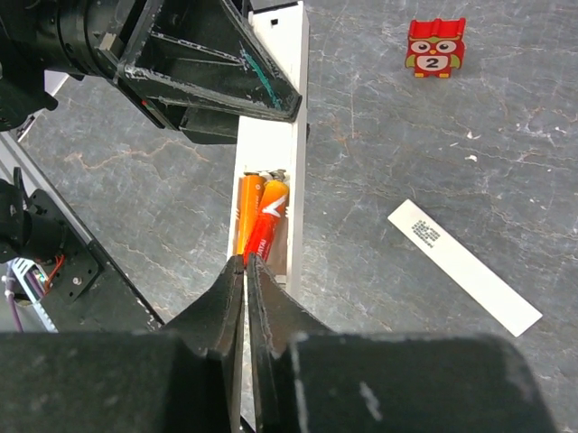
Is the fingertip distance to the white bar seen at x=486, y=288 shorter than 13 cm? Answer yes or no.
No
